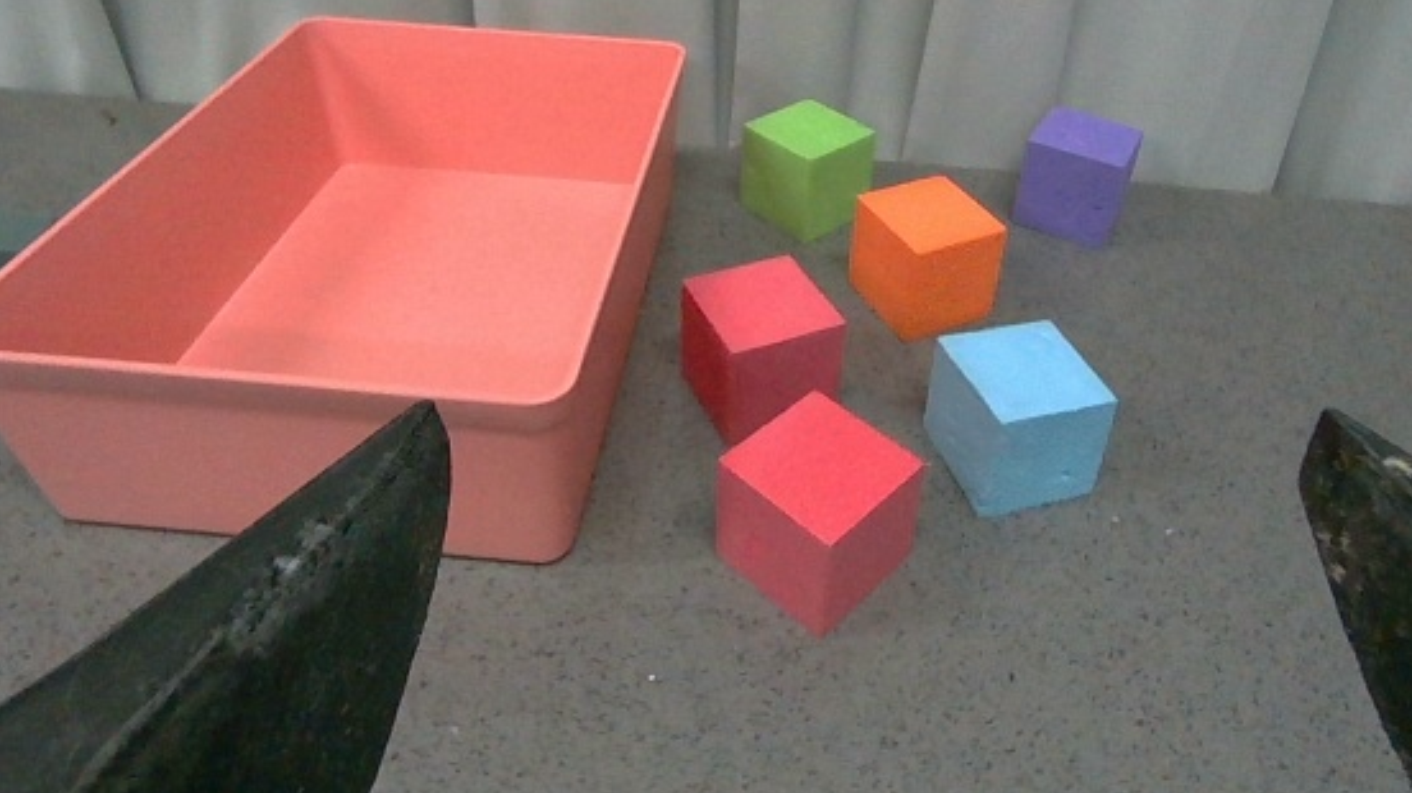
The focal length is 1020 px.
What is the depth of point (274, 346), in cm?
52.7
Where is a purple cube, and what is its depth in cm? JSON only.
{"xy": [1078, 152], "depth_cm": 62.8}
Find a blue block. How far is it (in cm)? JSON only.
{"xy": [1016, 418], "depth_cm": 42.8}
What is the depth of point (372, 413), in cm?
36.7
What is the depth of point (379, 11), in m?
0.707
